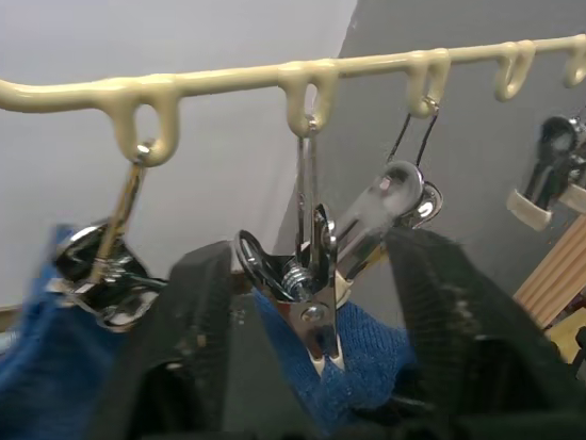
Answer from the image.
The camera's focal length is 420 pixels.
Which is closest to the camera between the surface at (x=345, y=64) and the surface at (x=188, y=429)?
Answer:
Going with the surface at (x=188, y=429).
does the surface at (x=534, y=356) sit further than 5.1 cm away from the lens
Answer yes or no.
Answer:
yes
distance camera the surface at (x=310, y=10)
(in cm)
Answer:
Around 86.1 cm.
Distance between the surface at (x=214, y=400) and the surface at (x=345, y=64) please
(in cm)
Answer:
That's roughly 9.3 cm.
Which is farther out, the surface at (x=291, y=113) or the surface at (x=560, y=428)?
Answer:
I think the surface at (x=291, y=113).
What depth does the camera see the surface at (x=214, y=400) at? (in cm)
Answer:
It's about 7.2 cm away.
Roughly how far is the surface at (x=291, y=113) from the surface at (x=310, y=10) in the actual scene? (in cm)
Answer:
Looks like 84.2 cm.
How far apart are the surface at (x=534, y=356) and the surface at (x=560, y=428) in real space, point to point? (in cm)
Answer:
That's roughly 1.5 cm.
